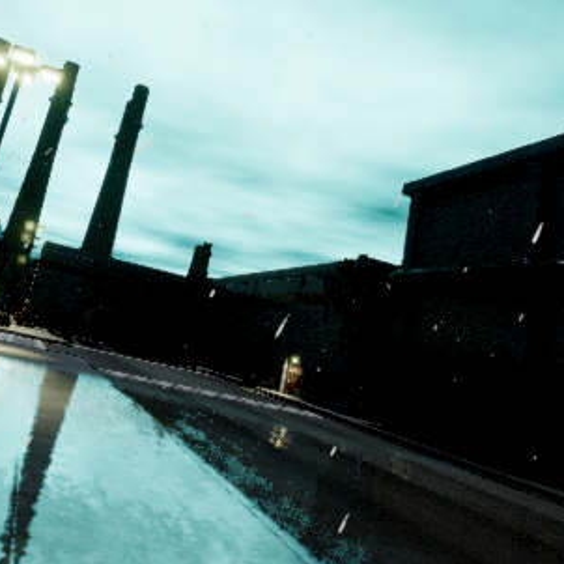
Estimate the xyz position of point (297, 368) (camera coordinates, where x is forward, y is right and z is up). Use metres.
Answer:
(51.78, 0.92, -6.68)

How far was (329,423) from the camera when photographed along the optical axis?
3696cm

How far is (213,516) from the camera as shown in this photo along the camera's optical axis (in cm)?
968

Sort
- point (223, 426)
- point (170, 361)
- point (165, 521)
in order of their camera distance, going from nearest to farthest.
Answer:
point (165, 521) → point (223, 426) → point (170, 361)

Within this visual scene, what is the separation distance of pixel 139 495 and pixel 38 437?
11.0 feet

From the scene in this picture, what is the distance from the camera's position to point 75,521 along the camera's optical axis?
7.74 m

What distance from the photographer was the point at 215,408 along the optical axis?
96.4 feet

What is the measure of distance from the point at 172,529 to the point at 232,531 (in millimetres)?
1015

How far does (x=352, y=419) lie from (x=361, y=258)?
11.4 m

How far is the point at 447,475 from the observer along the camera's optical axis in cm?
2518

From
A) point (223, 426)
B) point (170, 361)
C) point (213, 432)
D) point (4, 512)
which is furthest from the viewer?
point (170, 361)

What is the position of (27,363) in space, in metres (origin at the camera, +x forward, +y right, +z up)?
(25.94, -11.24, -3.42)

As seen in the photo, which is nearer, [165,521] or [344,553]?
[165,521]

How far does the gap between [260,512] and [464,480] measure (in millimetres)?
16115

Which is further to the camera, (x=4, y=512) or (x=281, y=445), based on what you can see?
(x=281, y=445)

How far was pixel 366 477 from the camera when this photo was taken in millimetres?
19520

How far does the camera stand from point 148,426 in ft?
54.9

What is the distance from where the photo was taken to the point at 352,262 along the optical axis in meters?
46.5

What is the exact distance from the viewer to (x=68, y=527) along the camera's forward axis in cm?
748

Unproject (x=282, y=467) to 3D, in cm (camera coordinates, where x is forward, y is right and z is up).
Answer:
(1737, -13, -482)

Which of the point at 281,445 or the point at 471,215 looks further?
the point at 471,215

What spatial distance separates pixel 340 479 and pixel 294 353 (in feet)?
115

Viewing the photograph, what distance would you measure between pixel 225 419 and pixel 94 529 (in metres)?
18.1
